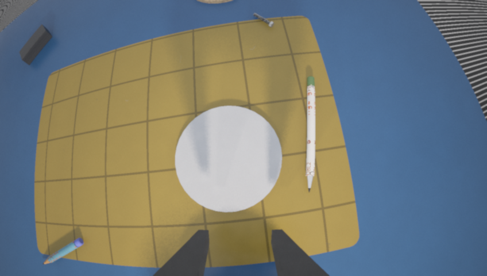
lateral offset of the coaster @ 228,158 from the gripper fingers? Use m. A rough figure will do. 0.01 m left.
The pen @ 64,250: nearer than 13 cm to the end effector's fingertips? No.
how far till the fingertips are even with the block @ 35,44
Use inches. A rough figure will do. Approximately 6 in.
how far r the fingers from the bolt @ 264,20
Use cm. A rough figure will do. Approximately 22 cm.
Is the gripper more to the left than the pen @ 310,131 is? Yes.
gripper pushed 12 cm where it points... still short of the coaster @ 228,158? No.
